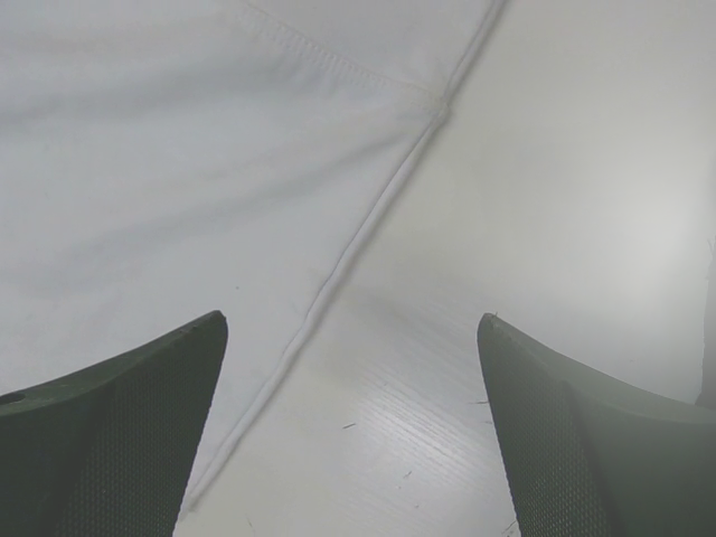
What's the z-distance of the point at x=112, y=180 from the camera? About 232 millimeters
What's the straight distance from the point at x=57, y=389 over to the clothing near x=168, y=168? About 170 millimeters
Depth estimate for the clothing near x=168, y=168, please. About 228 millimeters
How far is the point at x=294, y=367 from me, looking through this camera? About 250 millimeters
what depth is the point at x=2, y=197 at About 239 millimeters
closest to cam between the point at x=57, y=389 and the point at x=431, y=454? The point at x=57, y=389
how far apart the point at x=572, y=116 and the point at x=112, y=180 About 237 millimeters
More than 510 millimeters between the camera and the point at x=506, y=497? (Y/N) N
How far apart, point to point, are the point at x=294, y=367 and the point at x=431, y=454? About 95 millimeters
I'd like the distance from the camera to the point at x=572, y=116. About 210 millimeters
